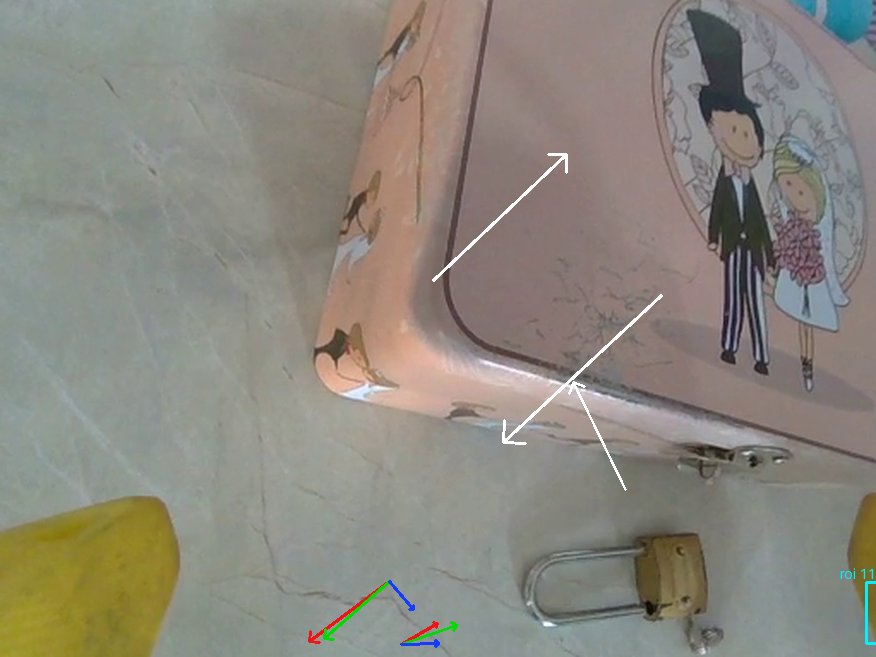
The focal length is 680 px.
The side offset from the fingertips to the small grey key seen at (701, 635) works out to 3.1 inches to the right.
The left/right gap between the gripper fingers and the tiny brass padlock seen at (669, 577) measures 2.4 inches to the right.
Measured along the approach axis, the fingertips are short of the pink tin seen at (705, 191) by 5.0 inches.
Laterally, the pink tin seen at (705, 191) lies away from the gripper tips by 2.4 inches to the right.
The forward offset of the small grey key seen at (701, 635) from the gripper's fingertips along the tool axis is 4.4 inches.
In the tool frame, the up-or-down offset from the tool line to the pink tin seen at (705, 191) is 0.3 inches up.
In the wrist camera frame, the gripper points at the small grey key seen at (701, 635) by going down.
